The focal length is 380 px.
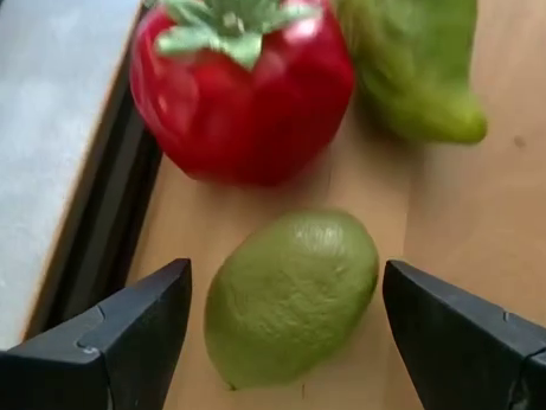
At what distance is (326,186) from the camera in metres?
0.145

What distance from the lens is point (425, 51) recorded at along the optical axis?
113mm

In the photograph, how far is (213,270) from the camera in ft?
0.460

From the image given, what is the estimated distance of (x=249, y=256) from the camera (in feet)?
0.341

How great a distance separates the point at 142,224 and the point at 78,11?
4.850 feet

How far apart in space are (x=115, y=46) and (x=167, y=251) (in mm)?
1311

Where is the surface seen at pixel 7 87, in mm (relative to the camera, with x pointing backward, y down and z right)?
(-1236, -394, -888)

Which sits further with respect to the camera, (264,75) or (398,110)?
(398,110)

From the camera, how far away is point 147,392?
0.073 metres

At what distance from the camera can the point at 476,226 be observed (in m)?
0.135

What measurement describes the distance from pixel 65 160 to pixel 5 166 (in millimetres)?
206

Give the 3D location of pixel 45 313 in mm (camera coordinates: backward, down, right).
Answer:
(-123, 36, -76)

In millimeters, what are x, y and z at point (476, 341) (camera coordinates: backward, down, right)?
(-69, 24, 36)

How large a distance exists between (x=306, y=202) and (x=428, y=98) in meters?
0.054

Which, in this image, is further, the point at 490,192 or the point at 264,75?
the point at 490,192

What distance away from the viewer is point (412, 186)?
0.141 meters

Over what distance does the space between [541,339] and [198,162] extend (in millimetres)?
85

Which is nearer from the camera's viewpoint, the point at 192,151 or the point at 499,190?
the point at 192,151

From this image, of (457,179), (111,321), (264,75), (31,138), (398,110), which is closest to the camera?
(111,321)

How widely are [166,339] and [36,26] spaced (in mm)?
1601

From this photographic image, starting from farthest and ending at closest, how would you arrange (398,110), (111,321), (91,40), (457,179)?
(91,40) > (457,179) > (398,110) > (111,321)

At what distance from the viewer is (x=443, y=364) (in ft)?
0.266

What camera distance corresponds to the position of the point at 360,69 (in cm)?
12.4
